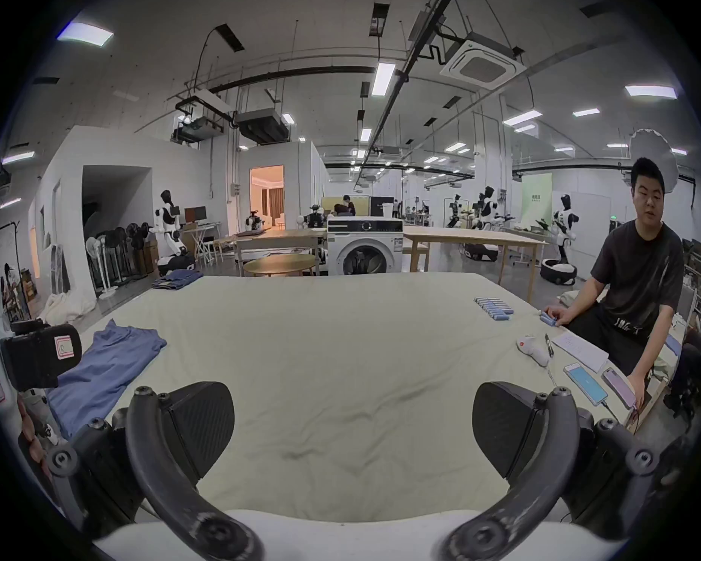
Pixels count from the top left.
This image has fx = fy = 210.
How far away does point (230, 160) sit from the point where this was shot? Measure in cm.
496.1 centimetres
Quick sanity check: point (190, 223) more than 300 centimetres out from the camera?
yes
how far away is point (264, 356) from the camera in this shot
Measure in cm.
50.0 centimetres
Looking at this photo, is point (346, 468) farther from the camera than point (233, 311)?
no
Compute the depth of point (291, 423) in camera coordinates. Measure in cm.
31.7 centimetres
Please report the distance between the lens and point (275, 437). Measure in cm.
28.4 centimetres
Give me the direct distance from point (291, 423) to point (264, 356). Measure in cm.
22.5 centimetres
